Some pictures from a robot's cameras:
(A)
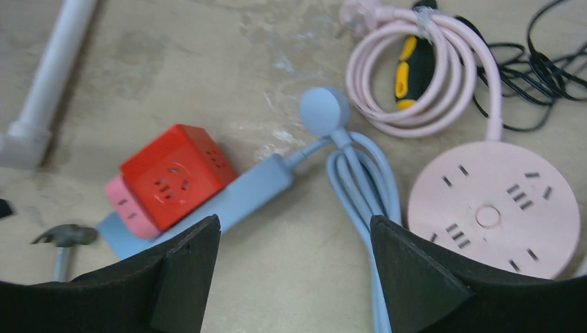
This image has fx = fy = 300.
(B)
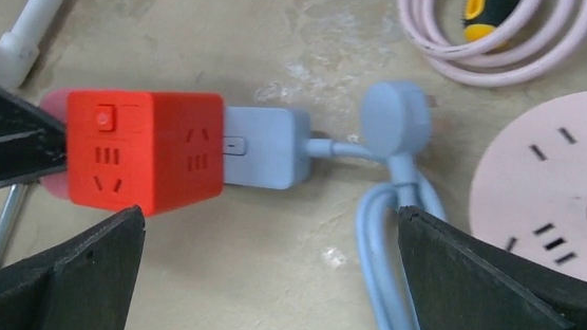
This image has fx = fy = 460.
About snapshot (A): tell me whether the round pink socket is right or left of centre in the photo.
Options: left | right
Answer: right
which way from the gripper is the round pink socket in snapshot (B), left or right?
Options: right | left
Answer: left
